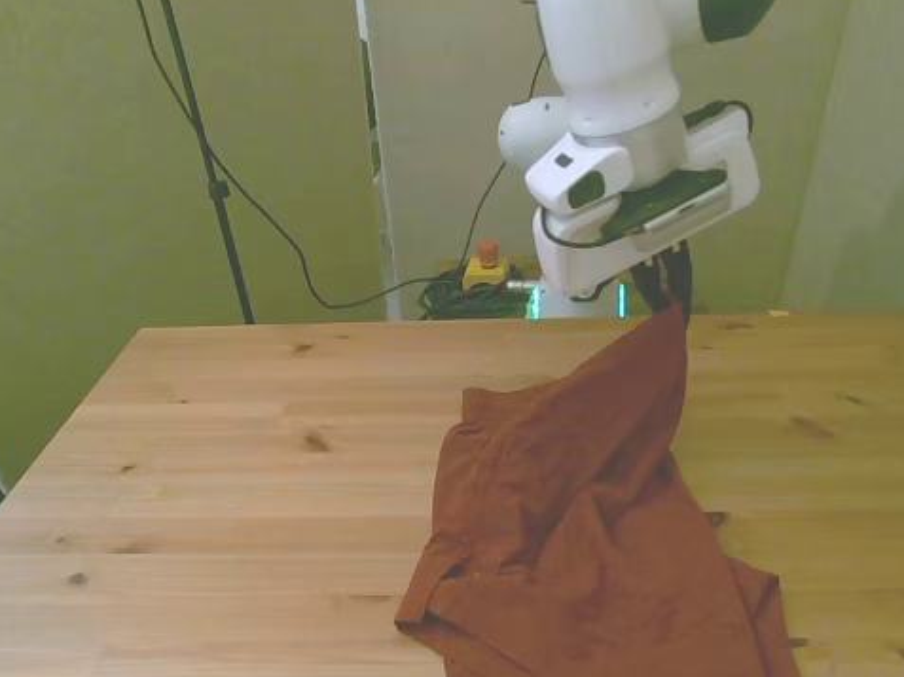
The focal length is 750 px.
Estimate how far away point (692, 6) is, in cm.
56.4
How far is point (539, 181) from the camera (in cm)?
60.0
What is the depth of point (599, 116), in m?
0.552
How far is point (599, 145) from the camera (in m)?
0.565
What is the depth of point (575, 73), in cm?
53.5
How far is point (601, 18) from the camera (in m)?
0.504
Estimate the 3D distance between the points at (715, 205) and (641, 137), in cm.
11.9
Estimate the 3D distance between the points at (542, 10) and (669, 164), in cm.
14.6
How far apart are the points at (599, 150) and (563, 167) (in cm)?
3.3
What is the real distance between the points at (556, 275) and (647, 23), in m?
0.196
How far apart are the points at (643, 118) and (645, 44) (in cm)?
5.0
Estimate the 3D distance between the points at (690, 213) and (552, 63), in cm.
17.5
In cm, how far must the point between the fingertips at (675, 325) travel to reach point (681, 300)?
3.4
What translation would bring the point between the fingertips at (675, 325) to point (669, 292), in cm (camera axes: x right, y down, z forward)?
-1.5, -2.7, -3.5
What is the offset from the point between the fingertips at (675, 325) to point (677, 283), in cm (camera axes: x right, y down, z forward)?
-0.9, -3.5, -3.8
